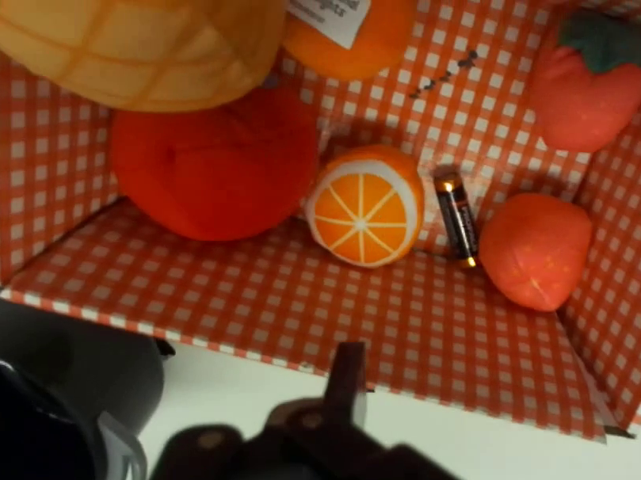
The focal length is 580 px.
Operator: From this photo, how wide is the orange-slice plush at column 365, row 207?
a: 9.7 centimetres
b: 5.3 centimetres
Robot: b: 5.3 centimetres
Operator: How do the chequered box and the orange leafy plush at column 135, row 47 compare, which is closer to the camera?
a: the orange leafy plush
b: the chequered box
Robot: a: the orange leafy plush
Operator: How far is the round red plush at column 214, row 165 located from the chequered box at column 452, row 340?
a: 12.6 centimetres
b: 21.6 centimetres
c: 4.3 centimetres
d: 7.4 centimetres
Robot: a: 12.6 centimetres
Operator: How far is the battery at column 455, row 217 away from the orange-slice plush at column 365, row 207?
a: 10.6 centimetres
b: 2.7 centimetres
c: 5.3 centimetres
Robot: c: 5.3 centimetres
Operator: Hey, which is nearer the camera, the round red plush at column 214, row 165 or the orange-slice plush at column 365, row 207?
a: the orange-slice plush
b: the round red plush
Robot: b: the round red plush
